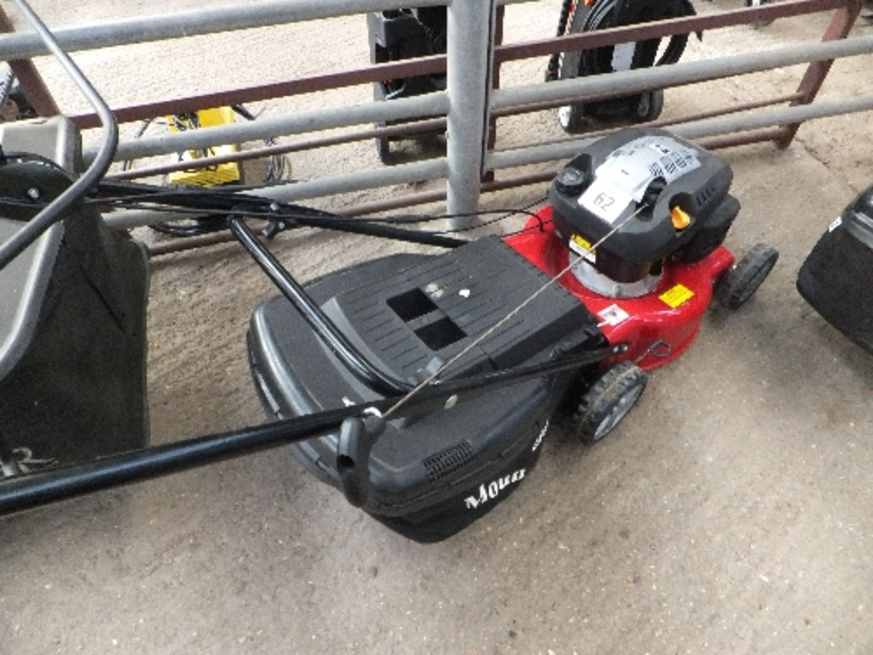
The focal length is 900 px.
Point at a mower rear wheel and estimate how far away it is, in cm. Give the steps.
Pixel: (609, 401)
Edges: (579, 437), (637, 366)
Size in the image = sqrt((637 - 579)^2 + (437 - 366)^2) = 92 px
Actual size ≈ 18.2 cm
Depth = focal length * actual size / size in the image = 900 * 18.2 / 92 = 178.0 cm
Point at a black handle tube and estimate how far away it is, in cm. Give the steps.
Pixel: (317, 315)
Edges: (228, 221), (390, 394)
Size in the image = sqrt((390 - 228)^2 + (394 - 221)^2) = 237 px
Actual size ≈ 37.6 cm
Depth = focal length * actual size / size in the image = 900 * 37.6 / 237 = 142.8 cm
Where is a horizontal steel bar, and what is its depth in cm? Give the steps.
Pixel: (440, 196)
Edges: (148, 249), (785, 131)
Size in the image = sqrt((785 - 148)^2 + (249 - 131)^2) = 648 px
Actual size ≈ 169.0 cm
Depth = focal length * actual size / size in the image = 900 * 169.0 / 648 = 234.7 cm
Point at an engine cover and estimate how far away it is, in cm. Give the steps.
Pixel: (640, 206)
Edges: (559, 234), (732, 174)
Size in the image = sqrt((732 - 559)^2 + (234 - 174)^2) = 183 px
Actual size ≈ 35.6 cm
Depth = focal length * actual size / size in the image = 900 * 35.6 / 183 = 175.1 cm
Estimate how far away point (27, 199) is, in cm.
151.0
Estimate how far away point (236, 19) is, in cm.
168.9
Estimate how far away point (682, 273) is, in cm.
194.2
